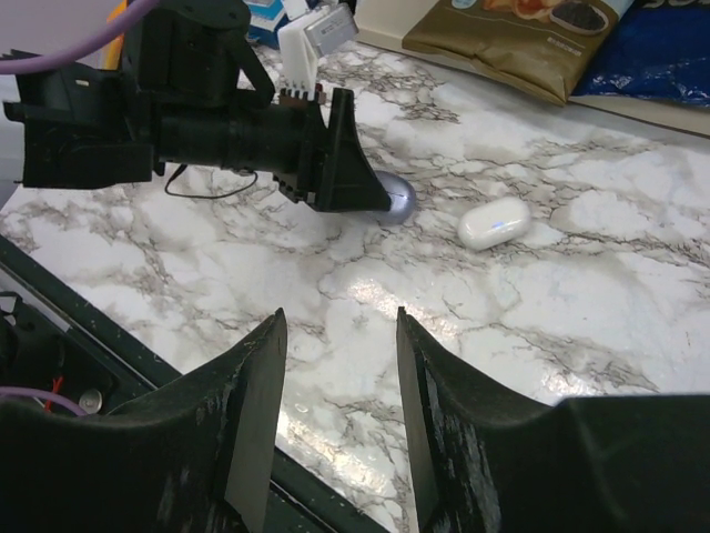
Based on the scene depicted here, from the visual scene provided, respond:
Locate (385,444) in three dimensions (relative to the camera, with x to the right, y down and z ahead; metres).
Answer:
(0.024, 0.155, 0.382)

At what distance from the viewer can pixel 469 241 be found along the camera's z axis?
0.400 m

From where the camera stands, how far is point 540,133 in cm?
43.3

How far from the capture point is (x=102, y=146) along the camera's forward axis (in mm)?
275

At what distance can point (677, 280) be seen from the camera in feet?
1.180

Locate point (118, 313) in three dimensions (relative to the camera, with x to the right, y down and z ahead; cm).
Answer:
(-28.2, 5.3, 50.9)

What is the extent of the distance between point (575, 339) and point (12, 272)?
686 mm

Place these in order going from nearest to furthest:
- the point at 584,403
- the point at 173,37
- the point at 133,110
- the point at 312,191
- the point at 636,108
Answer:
1. the point at 584,403
2. the point at 173,37
3. the point at 133,110
4. the point at 312,191
5. the point at 636,108

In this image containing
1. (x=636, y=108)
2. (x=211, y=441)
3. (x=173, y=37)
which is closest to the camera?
(x=211, y=441)

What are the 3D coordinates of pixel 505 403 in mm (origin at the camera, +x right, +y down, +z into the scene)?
(25, 23, 75)

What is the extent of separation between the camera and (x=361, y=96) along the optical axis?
0.509 meters

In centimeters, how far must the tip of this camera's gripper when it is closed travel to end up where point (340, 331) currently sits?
28.1

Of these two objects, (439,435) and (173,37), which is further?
(173,37)

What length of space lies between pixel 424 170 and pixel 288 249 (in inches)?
6.55

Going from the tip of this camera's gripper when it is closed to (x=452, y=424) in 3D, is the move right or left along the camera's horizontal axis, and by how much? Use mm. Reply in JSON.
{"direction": "right", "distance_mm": 21}

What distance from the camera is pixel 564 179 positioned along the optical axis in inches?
16.24

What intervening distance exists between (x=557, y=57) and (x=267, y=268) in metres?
0.345

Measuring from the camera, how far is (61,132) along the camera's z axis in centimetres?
26.0

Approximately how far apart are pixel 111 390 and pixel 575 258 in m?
0.494

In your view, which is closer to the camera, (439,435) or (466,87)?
(439,435)

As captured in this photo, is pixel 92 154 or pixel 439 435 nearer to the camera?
pixel 439 435

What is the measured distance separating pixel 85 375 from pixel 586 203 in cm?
55.4

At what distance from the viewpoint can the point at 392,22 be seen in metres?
0.496

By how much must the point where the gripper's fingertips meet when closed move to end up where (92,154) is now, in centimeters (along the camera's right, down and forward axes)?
(-16.4, -9.3, 12.8)

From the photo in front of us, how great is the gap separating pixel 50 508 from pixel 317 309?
39.9 centimetres

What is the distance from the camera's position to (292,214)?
484 mm

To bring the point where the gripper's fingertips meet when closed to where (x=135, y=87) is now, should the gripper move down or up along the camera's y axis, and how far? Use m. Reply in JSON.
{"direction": "up", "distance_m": 0.135}
